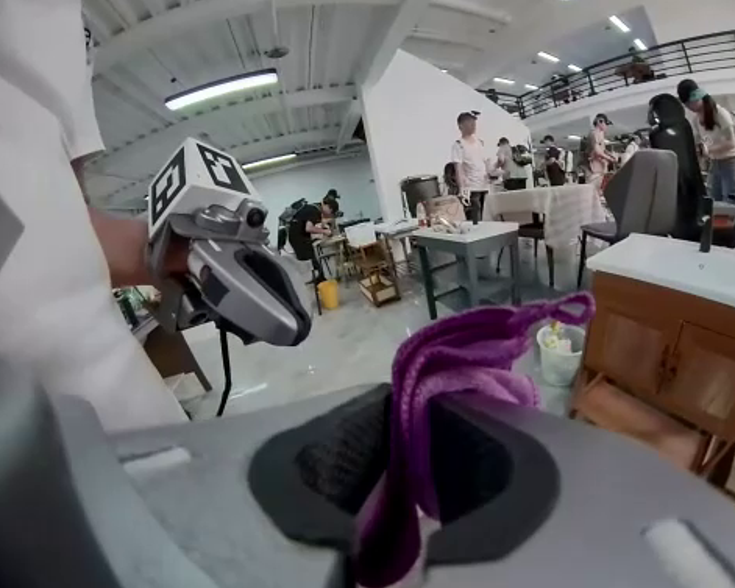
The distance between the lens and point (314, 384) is 1.7 m.
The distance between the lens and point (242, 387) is 1.8 m.
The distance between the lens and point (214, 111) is 2.6 m.
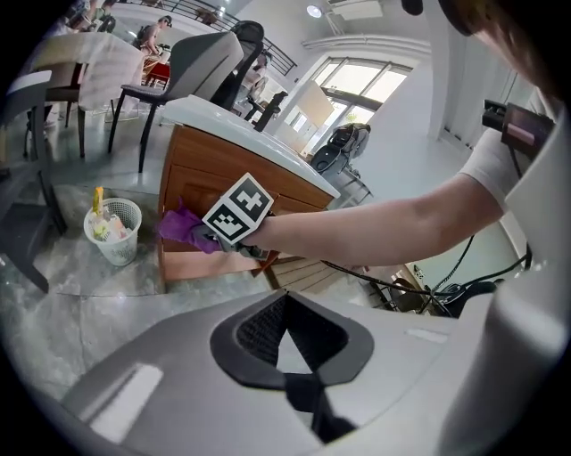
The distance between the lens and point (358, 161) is 2.4 m.
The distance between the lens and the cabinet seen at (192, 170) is 0.2 m.
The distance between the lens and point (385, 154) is 2.0 m.
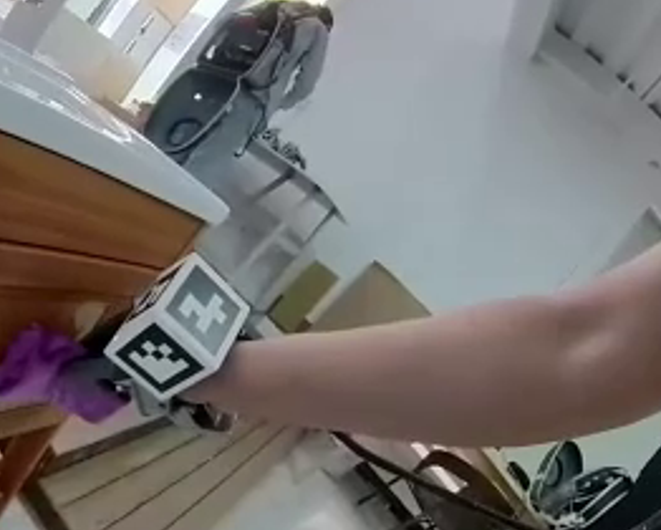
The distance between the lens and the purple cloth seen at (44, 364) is 0.3 m.
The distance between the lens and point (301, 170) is 2.0 m.
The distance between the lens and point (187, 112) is 1.6 m.
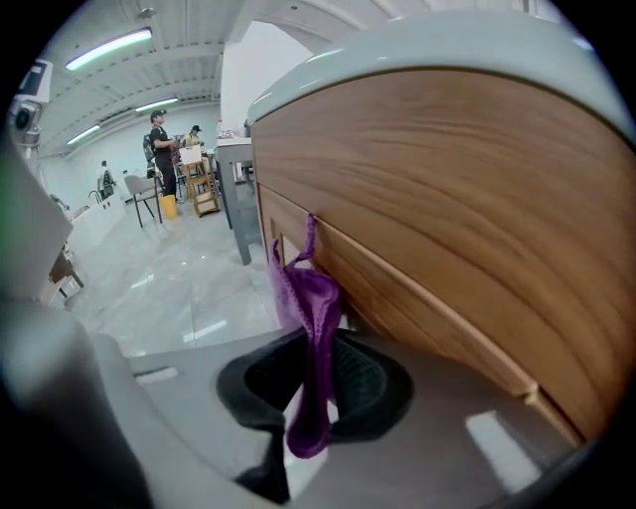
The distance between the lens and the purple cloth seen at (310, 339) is 0.1 m.
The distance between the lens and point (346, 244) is 0.1 m.
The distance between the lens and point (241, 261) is 1.1 m.
